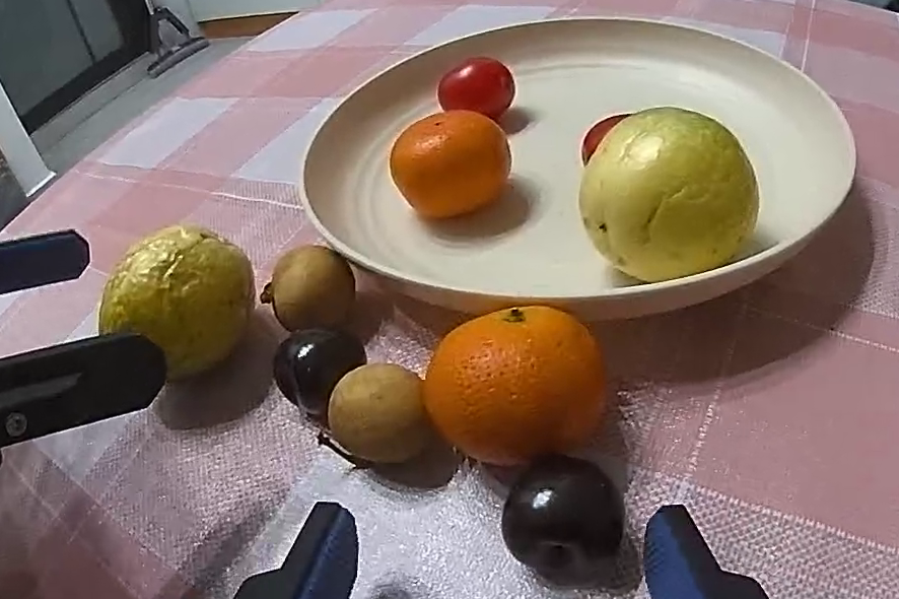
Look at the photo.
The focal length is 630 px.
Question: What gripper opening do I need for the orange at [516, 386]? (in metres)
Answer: Approx. 0.039 m.

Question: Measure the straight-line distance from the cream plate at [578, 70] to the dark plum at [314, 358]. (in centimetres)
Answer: Approx. 19.3 cm.

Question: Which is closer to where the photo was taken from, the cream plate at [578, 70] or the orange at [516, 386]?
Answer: The orange.

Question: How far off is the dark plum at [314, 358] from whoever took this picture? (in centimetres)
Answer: Approx. 15.3 cm.

